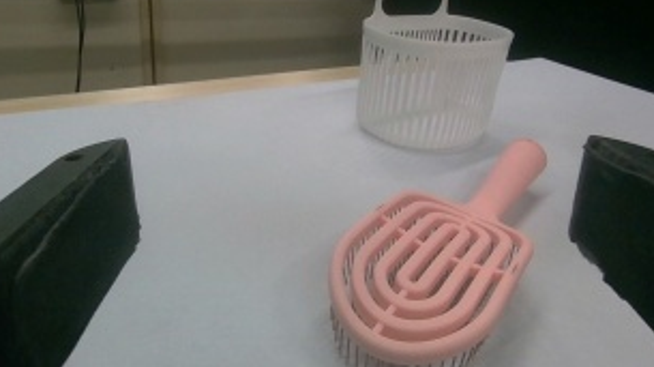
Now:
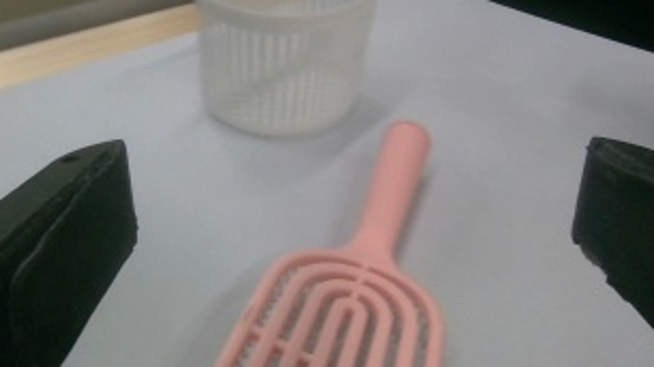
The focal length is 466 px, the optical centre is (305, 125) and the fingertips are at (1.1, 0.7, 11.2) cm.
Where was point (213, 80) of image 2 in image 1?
[366, 99]
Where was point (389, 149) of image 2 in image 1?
[507, 154]
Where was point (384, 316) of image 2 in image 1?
[484, 237]
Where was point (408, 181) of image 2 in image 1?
[521, 180]
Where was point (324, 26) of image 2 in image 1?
[462, 58]
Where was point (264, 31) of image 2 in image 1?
[412, 54]
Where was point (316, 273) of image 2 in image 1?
[427, 207]
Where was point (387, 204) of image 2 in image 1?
[499, 188]
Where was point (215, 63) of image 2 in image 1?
[369, 84]
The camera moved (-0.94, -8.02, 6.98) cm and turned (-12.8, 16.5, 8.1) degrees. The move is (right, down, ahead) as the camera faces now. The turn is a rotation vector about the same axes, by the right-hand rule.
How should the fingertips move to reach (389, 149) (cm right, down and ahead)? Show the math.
In image 1: (507, 154)
Lens distortion: small
Without the rotation = (507, 154) rotated by (12.8, -16.5, -8.1) degrees = (358, 33)
Shift in y = 33 - 149 = -116 px
Pixels from centre = 33 - 125 = -92 px
Depth = (focal length * move down - pixels from centre * move ahead) / shift = (466 * (-8.02) - (-92) * 6.98) / (-116) = (-3737.32 - (-642.16)) / (-116) = -3095.16 / (-116) = 26.7 cm
Right of the camera = (x - centre x) * depth / focal length = (389 - 305) * 26.7 / 466 = 4.8 cm
Down from the camera = (y - centre y) * depth / focal length = (149 - 125) * 26.7 / 466 = 1.4 cm
Offset = (right, down, depth) - fingertips = (4.8, 1.4, 26.7) - (1.1, 0.7, 11.2) = (3.7, 0.7, 15.5) cm
Would the fingertips close on that exact spot? no
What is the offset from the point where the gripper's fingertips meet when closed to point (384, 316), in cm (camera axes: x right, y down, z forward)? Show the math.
In image 1: (484, 237)
Lens distortion: small
Without the rotation = (484, 237) rotated by (12.8, -16.5, -8.1) degrees = (345, 112)
Shift in y = 112 - 316 = -204 px
Pixels from centre = 112 - 125 = -13 px
Depth = (focal length * move down - pixels from centre * move ahead) / shift = (466 * (-8.02) - (-13) * 6.98) / (-204) = (-3737.32 - (-90.74)) / (-204) = -3646.58 / (-204) = 17.9 cm
Right of the camera = (x - centre x) * depth / focal length = (384 - 305) * 17.9 / 466 = 3.0 cm
Down from the camera = (y - centre y) * depth / focal length = (316 - 125) * 17.9 / 466 = 7.3 cm
Offset = (right, down, depth) - fingertips = (3.0, 7.3, 17.9) - (1.1, 0.7, 11.2) = (1.9, 6.6, 6.7) cm
Would the fingertips close on that exact spot? no
